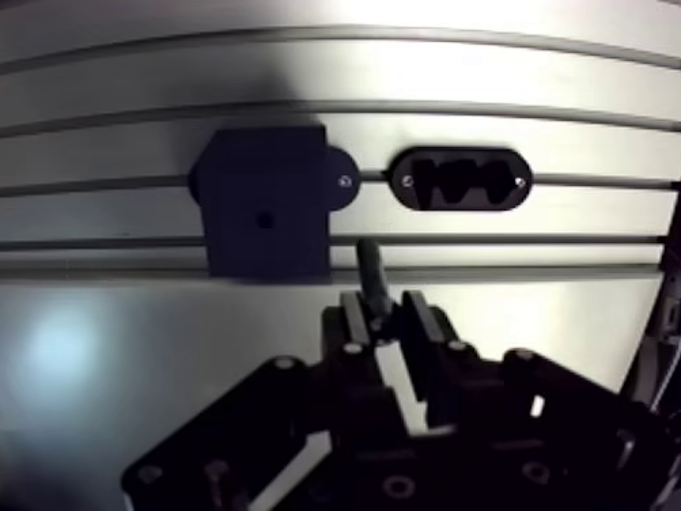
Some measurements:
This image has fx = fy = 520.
The distance between the lens and the black oval holder seen at (460, 178) is 0.33 metres.
Looking through the camera, the dark blue block seen at (258, 204) is about 0.29 metres away.
Out of point (590, 311) and point (351, 71), the one further from the camera is point (590, 311).
When point (147, 203) and point (316, 442) are compared by camera distance, the farther is point (316, 442).
Point (495, 378) has a depth from the camera of 0.12 metres.
Seen from the camera, point (650, 158) lies at a depth of 0.36 metres.
The image puts point (335, 106) at a depth of 0.34 metres.
